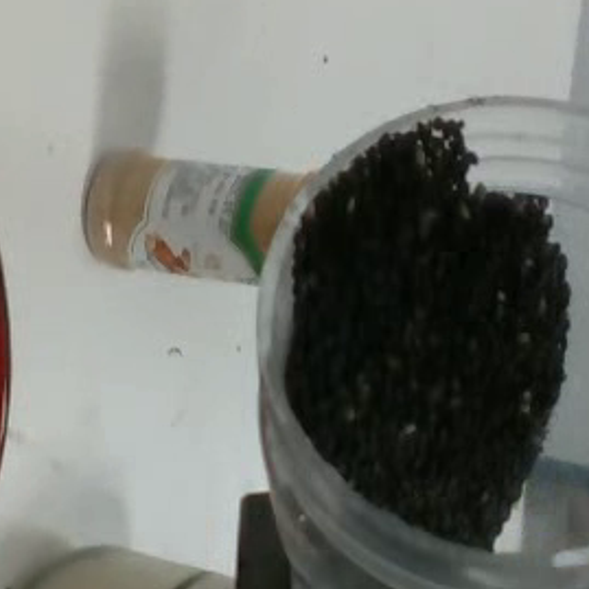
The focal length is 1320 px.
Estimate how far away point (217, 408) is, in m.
0.499
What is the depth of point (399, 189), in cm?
17.3
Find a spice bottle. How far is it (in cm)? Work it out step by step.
Position in the image: (160, 215)
Edge pixels: (183, 271), (198, 163)
Span in the image = √((198 − 183)² + (271 − 163)²) = 109 px
Real span ≈ 3.2 cm
Depth = focal length × real span ÷ span in the image = 1320 × 3.2 ÷ 109 = 38.8 cm
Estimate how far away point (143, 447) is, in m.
0.456
